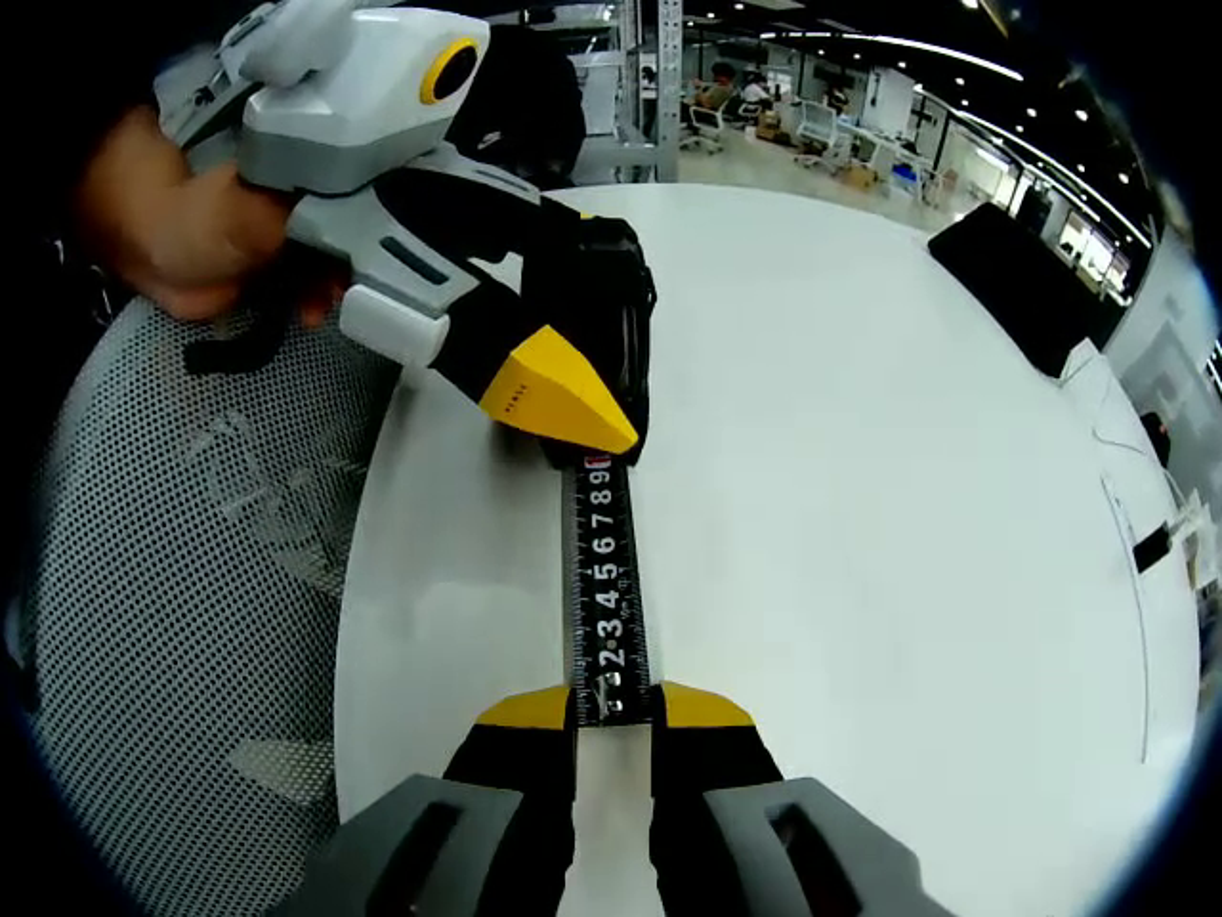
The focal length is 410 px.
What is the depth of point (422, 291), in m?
0.10
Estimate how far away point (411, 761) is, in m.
0.11
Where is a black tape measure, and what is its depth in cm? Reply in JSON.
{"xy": [608, 648], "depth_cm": 11.5}
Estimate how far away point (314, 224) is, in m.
0.08
